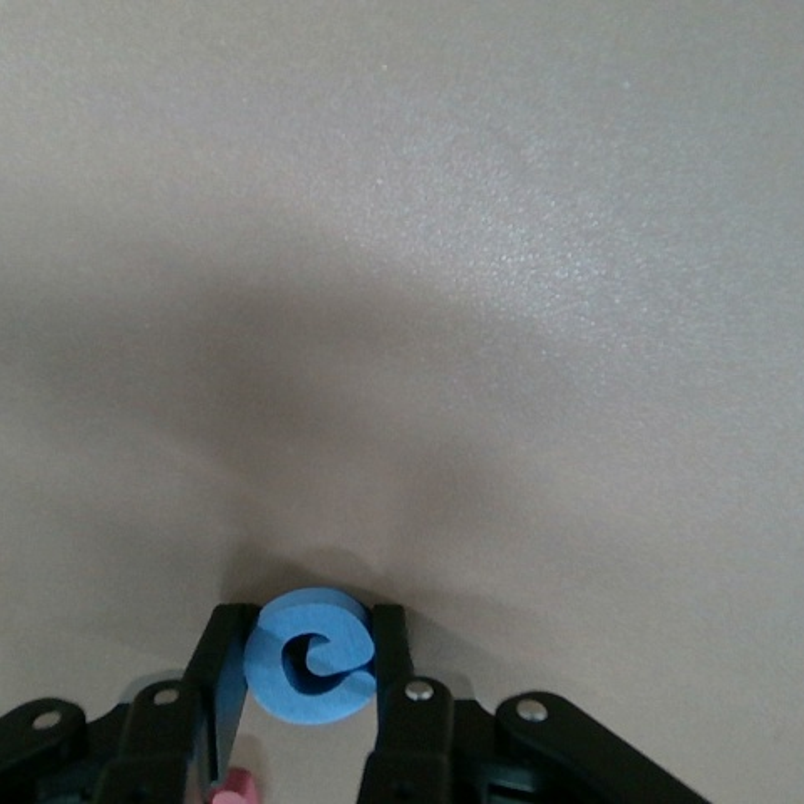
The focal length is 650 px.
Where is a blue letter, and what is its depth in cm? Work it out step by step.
Location: (309, 655)
Edges: (306, 589), (311, 724)
Span in pixels = sqrt((311 - 306)^2 + (724 - 589)^2) = 135 px
Physical span: about 3.1 cm
Distance = focal length * physical span / span in pixels = 650 * 3.1 / 135 = 14.9 cm
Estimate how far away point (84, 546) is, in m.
0.153
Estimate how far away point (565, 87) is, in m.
0.131
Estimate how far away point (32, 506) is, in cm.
15.1
